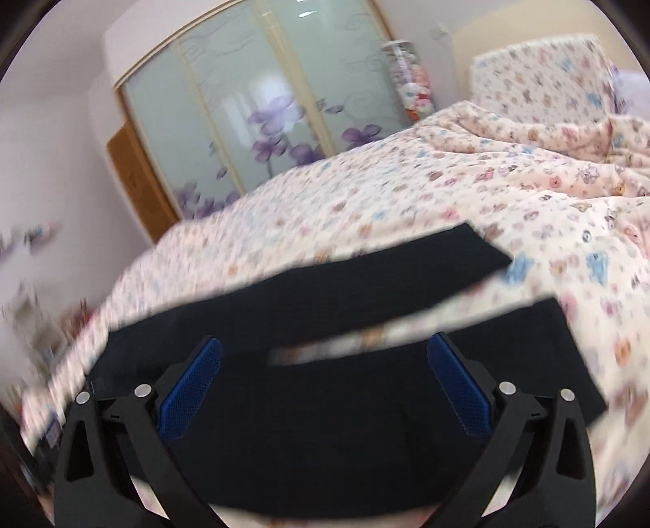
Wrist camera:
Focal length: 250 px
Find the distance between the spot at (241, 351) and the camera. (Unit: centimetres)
Approximately 29.1 centimetres.
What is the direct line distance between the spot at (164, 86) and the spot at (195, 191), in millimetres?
About 1154 millimetres.
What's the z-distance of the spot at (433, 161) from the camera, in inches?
Somewhere near 23.8 inches.
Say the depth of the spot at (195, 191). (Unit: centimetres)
The depth is 209.8 centimetres.
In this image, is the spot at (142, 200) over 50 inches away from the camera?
yes
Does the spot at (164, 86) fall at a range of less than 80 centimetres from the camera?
no
